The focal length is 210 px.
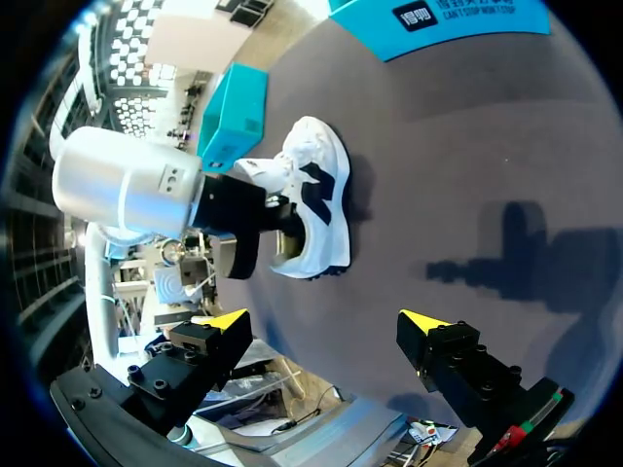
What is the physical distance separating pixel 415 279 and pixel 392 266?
0.040m

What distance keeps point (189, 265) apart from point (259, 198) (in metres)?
2.726

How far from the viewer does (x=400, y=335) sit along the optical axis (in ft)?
0.343

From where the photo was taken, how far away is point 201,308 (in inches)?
160.74

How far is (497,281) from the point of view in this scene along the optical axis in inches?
7.02

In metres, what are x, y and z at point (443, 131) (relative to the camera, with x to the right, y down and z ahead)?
(0.158, -0.144, 0.213)

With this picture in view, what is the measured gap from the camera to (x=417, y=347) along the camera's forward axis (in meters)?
0.080

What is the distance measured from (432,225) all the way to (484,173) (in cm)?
9.9

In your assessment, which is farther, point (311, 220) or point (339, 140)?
point (339, 140)

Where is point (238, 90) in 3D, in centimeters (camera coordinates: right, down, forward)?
(-26.4, -45.3, 46.4)

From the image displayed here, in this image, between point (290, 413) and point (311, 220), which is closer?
point (311, 220)

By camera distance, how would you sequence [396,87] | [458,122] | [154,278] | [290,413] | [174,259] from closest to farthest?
1. [458,122]
2. [396,87]
3. [290,413]
4. [154,278]
5. [174,259]

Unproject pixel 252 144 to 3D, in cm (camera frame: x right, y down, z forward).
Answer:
(-22.6, -29.5, 56.2)

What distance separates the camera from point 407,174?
0.853 feet

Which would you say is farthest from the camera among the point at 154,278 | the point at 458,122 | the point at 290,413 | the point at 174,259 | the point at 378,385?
the point at 174,259

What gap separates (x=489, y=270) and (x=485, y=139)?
0.163 metres

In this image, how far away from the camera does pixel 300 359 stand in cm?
46.3

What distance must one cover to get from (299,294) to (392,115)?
15.66 inches

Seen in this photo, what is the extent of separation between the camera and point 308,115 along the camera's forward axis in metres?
0.395

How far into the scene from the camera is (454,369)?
4.8 cm

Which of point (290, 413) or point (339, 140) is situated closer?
point (339, 140)

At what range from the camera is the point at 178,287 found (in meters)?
2.597

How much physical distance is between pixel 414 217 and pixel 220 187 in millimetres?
243
